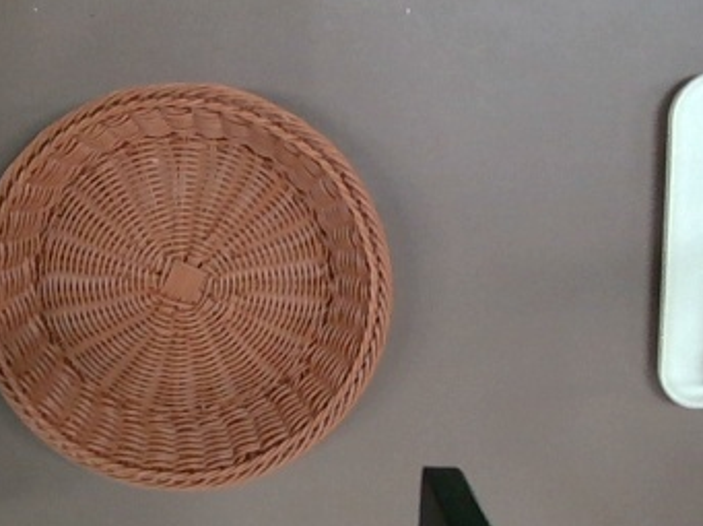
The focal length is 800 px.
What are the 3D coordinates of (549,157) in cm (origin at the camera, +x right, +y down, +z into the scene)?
(14.7, -8.0, 62.3)

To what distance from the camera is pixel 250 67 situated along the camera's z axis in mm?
569

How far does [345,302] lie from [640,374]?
258mm

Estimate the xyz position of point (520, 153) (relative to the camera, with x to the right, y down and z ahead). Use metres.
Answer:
(0.125, -0.083, 0.619)

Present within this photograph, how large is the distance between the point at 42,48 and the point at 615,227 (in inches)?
17.78

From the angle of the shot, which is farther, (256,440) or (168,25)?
(256,440)

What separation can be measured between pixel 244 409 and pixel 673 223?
0.36 metres

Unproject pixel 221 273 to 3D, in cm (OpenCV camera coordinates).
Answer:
(-9.7, 0.7, 58.6)

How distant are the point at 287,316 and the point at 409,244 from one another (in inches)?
4.26

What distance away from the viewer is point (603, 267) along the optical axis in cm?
65.2

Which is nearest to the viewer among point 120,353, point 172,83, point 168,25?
point 172,83

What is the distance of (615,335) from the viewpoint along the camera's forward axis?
2.192 feet

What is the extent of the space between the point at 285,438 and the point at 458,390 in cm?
15.1

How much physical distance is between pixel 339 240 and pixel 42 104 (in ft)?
0.78

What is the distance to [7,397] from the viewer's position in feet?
1.78

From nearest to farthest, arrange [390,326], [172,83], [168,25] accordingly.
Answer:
[172,83], [168,25], [390,326]

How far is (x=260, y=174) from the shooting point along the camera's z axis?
0.57m

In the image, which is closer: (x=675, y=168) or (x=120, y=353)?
(x=120, y=353)

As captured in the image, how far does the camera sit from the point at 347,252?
0.58 metres

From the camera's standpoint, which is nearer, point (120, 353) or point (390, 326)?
point (120, 353)

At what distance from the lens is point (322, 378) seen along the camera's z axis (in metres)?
0.60

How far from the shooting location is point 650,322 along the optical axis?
2.198ft

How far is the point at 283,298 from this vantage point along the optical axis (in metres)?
0.60
